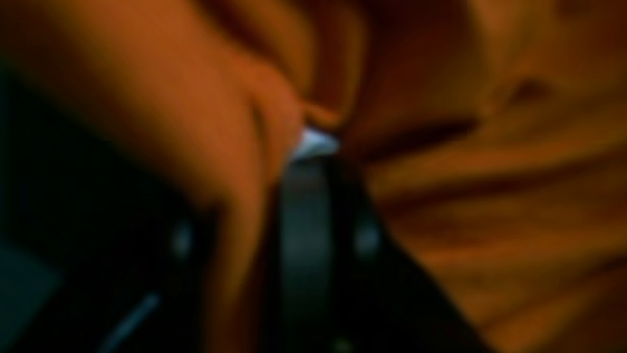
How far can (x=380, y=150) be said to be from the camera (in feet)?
0.405

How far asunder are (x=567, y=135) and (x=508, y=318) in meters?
0.041

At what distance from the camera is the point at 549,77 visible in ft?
0.432

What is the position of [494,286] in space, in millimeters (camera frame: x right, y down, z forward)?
(39, 24, 131)

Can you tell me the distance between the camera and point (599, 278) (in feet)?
0.466

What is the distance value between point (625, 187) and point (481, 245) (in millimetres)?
35

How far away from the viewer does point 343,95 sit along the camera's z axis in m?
0.119

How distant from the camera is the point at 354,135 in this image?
119 millimetres

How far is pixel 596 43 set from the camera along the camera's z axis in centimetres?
13.5

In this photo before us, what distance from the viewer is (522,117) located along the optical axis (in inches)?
5.11

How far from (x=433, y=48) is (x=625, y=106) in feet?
0.154

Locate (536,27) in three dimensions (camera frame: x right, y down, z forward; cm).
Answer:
(4.4, -2.9, 13.0)

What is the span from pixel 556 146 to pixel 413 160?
0.102ft

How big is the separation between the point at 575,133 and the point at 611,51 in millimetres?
19

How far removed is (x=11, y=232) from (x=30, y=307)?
0.017m

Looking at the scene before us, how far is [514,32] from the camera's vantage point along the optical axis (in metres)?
0.125

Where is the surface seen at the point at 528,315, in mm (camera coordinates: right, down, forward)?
(49, 32, 139)

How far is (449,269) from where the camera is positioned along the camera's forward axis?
126mm
